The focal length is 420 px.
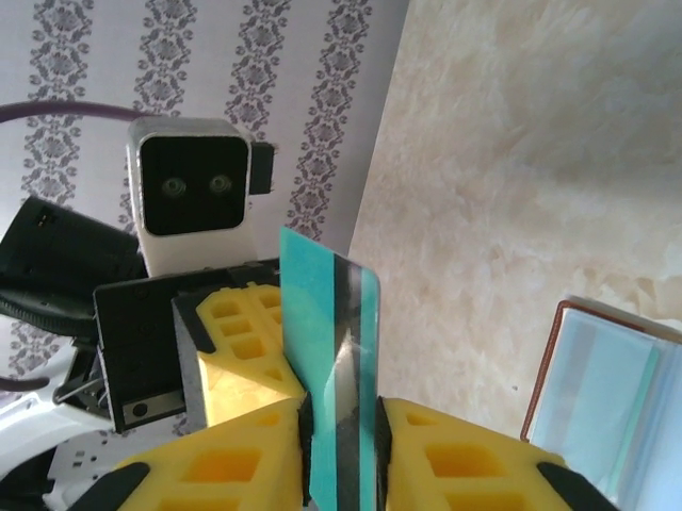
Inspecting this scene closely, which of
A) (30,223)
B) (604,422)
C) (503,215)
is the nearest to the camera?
(30,223)

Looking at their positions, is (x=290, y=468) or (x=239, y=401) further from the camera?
(x=239, y=401)

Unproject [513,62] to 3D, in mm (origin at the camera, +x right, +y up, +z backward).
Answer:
(154, 178, -373)

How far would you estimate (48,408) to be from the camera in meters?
0.294

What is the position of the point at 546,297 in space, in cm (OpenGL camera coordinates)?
(14.6, -2.7, -29.7)

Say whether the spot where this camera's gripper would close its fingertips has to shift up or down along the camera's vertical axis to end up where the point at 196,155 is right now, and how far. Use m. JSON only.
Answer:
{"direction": "up", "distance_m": 0.075}

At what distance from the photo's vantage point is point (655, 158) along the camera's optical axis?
9.32 inches

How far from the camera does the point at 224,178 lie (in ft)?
0.559

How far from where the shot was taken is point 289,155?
0.719m

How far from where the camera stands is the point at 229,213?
0.180 metres

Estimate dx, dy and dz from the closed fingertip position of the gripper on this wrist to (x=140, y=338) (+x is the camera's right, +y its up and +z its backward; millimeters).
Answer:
(-82, 4, -76)

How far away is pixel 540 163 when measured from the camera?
32.2cm

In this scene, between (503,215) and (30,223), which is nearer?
(30,223)

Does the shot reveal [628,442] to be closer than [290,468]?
No

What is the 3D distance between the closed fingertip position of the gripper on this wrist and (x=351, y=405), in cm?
0.4

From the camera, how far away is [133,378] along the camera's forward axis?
0.173 meters

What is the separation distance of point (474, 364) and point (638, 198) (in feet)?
0.598

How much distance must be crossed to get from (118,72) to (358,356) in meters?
0.696

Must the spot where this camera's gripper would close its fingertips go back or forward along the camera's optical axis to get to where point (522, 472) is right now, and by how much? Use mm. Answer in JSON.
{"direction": "back", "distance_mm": 33}

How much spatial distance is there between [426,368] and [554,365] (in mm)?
173

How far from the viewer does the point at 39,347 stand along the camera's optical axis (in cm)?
63.3

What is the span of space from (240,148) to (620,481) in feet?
0.830

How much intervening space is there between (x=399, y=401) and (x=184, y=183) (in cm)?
12.2

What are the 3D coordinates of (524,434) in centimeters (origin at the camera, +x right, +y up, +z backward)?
(12.8, -12.2, -29.0)

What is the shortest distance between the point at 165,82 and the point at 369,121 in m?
0.336

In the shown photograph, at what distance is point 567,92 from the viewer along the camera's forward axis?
0.307 meters

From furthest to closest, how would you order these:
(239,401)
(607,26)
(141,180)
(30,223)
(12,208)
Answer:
1. (12,208)
2. (607,26)
3. (30,223)
4. (141,180)
5. (239,401)
